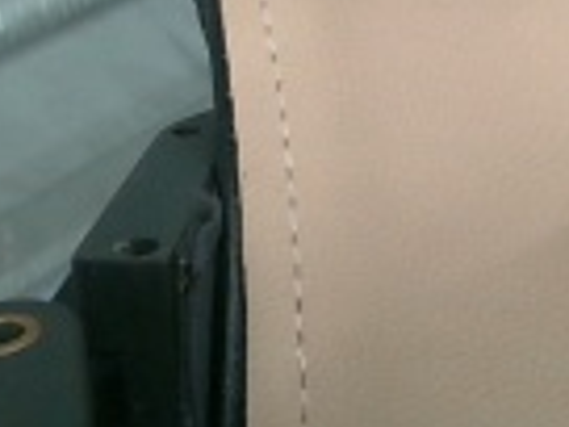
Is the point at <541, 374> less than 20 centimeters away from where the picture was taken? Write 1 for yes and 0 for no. 1
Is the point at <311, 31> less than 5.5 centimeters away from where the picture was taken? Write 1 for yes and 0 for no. 0
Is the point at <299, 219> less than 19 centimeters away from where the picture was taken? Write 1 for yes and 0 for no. 1
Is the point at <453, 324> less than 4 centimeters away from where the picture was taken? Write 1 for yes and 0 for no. 0
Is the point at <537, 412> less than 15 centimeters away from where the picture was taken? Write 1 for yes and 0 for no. 1
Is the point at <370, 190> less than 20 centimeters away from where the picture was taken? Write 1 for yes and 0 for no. 1
